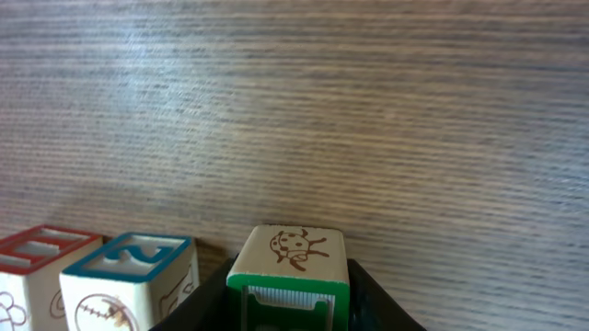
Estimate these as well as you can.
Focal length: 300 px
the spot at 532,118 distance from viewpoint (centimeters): 8
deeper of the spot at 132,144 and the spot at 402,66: spot at 132,144
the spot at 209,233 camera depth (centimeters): 11
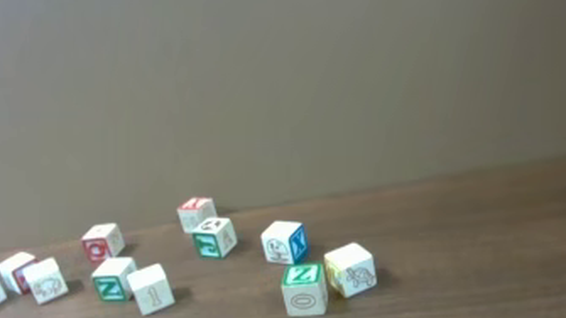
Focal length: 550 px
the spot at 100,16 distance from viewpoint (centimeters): 58
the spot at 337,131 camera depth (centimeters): 61
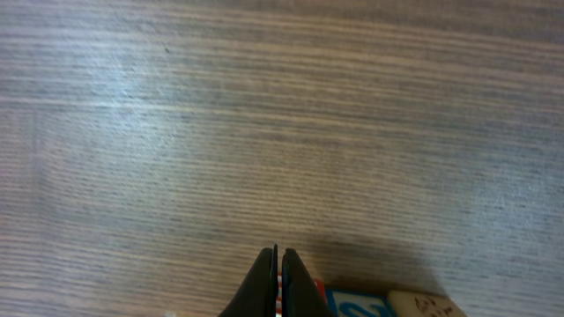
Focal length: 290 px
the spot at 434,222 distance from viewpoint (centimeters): 13
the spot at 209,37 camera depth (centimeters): 12
